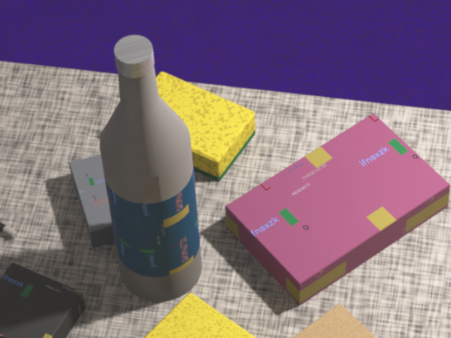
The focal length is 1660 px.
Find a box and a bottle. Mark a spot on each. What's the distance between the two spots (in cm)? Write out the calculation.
Box: pixel (337, 208), depth ≈ 151.3 cm
Bottle: pixel (150, 182), depth ≈ 136.0 cm
Offset across the image ≈ 16.6 cm
Depth offset = 151.3 − 136.0 = 15.3 cm
Straight-line distance = √(offset across the image² + depth offset²) = √(16.6² + 15.3²) = 22.6 cm
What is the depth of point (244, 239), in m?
1.525
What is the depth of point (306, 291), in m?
1.481
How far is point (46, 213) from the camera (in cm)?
156.7
